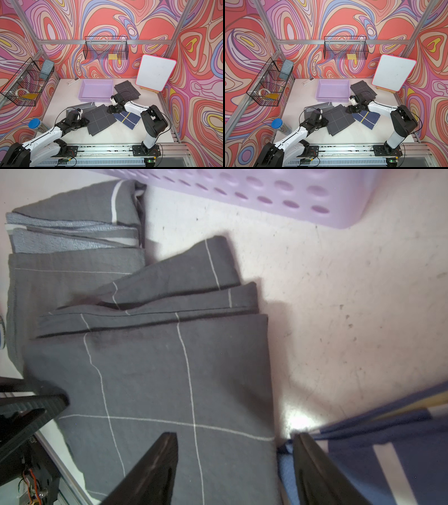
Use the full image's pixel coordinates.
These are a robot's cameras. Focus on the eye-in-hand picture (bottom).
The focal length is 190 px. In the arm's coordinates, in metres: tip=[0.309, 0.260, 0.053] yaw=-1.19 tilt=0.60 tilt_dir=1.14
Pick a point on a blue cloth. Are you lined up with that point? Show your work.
Blue cloth: pixel (430, 459)
Going straight down, the gripper lands at: (263, 417)
Error right in the picture: about 0.082 m
Error up in the picture: about -0.003 m
Picture right, in the arm's axes = (cos(yaw), sin(yaw)) = (cos(-1.19), sin(-1.19)) = (0.372, -0.928)
Picture up, in the arm's axes = (-sin(yaw), cos(yaw)) = (0.928, 0.372)
Move = error right * picture right + error up * picture up = 0.082 * (0.372, -0.928) + (-0.003) * (0.928, 0.372) = (0.028, -0.077) m
Goal = tip + move = (0.309, 0.260) + (0.028, -0.077) = (0.337, 0.183) m
Distance to move = sqrt(0.028^2 + (-0.077)^2) = 0.082 m
Lined up (within 0.02 m)? 0.082 >= 0.02, so no
